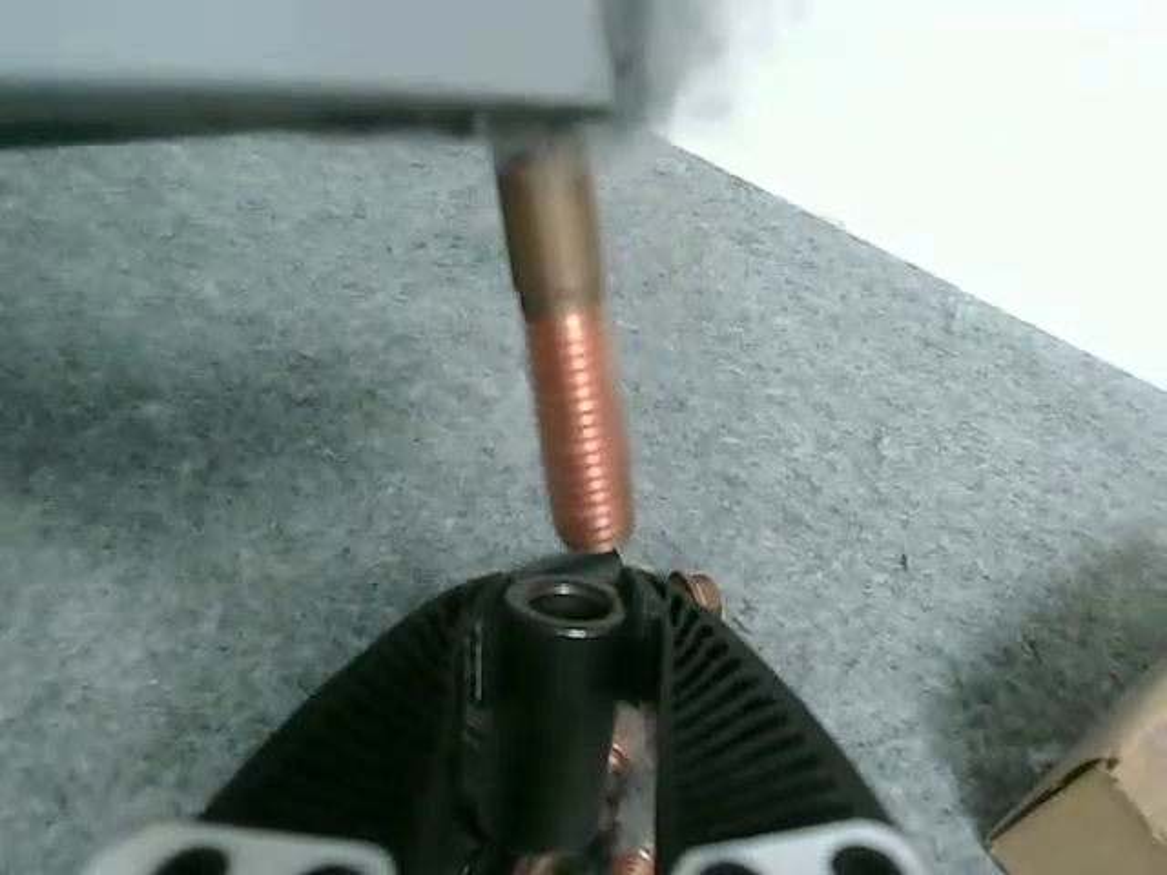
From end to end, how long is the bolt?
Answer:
Probably 4.8 cm.
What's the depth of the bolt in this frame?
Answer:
Roughly 9.4 cm from the viewpoint.
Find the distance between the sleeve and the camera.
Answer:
10.6 cm.
